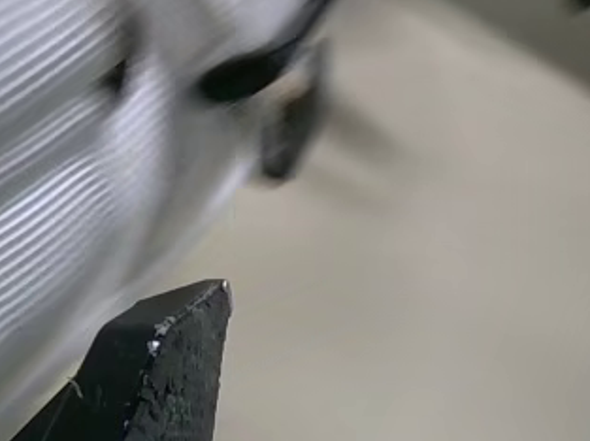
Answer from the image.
Prompt: What distance is the surface at (362, 294) from the camera at, in centimeters? Leave out the unit.
Response: 16.0

Prompt: For the surface at (353, 236) and the surface at (57, 428), whose distance to the camera is larger?
Response: surface at (353, 236)

Prompt: Please report the distance between the lens and the surface at (295, 247). Report lengths in centimeters. Leave out the unit.
Response: 15.8

Prompt: between the surface at (458, 200) and the surface at (409, 406) which is further from camera
Response: surface at (458, 200)

Prompt: I want to know how far the surface at (451, 340) is from the camera. Report lengths in centimeters. Leave out the unit.
Response: 16.4

Prompt: Judging from the image, how far is the surface at (451, 340) from the surface at (409, 406), in centimeters? Leave out the unit.
Response: 2.2

